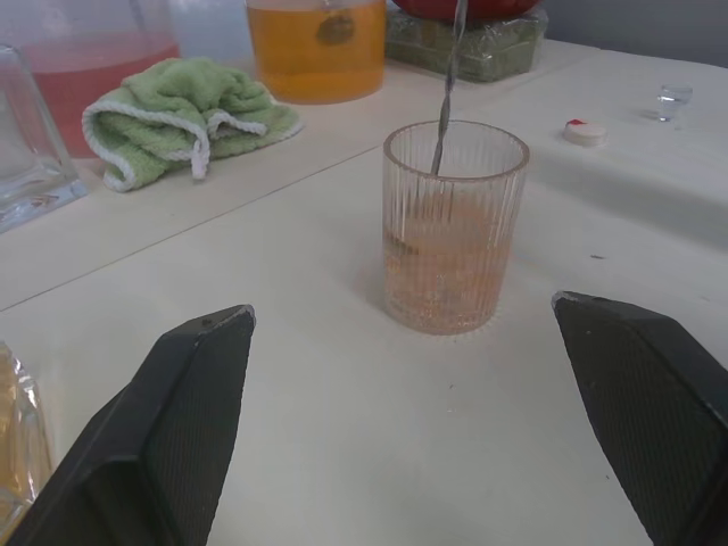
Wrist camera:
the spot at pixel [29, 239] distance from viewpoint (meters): 0.330
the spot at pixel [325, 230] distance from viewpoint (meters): 0.327
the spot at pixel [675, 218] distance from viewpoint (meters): 0.321
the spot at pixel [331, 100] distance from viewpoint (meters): 0.530
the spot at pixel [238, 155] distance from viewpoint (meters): 0.430
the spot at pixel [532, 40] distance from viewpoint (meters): 0.595
